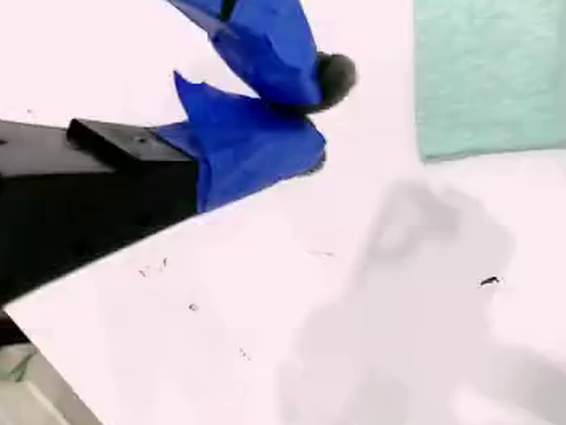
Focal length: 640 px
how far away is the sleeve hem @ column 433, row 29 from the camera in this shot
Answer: Approximately 0.162 meters.
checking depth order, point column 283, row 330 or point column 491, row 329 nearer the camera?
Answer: Point column 491, row 329.
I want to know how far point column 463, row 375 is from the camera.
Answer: Approximately 0.159 meters.
